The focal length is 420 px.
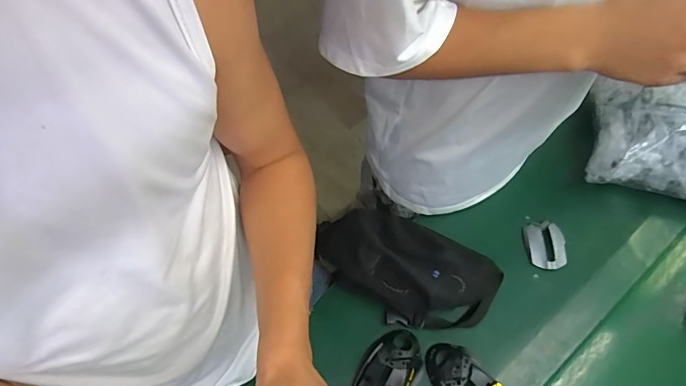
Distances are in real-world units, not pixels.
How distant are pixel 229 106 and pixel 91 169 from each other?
108mm

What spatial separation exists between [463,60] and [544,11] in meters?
0.080

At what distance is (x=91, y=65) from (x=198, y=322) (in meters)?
0.254

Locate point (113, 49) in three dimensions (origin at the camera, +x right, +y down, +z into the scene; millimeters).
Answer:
(-115, -72, 212)

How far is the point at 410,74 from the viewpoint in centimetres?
43.5

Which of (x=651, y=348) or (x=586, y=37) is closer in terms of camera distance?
(x=586, y=37)

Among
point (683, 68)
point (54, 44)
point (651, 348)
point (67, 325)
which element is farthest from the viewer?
point (651, 348)

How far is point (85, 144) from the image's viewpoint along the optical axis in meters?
0.221

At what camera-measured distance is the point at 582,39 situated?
370 mm

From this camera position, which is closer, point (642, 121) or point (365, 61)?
point (365, 61)

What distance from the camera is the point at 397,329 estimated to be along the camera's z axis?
624 mm

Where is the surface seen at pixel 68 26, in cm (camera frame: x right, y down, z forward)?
(-12.8, -7.7, 19.7)

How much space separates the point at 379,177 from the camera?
0.736 metres

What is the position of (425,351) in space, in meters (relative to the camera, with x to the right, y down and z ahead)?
(0.120, 0.229, 0.613)

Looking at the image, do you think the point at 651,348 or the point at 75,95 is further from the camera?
the point at 651,348

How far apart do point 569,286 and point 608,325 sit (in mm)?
74

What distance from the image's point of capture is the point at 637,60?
361 mm

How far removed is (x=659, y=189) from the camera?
0.692 metres

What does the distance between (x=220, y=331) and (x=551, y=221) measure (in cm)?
55.1

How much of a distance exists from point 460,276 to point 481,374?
0.141 m

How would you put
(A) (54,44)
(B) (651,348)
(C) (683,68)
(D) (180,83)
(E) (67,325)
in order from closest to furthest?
(A) (54,44) → (D) (180,83) → (E) (67,325) → (C) (683,68) → (B) (651,348)

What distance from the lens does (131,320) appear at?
0.327 m

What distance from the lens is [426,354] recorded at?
60.7 cm
